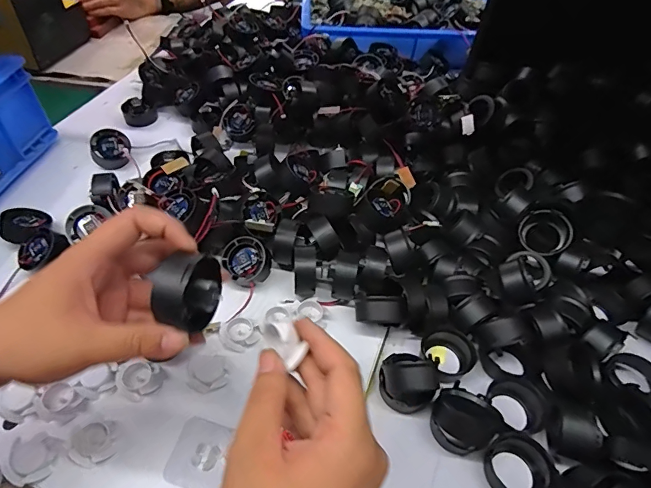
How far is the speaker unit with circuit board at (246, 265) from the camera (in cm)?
49.2
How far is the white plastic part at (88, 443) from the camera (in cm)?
37.6
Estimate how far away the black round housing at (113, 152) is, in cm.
62.8
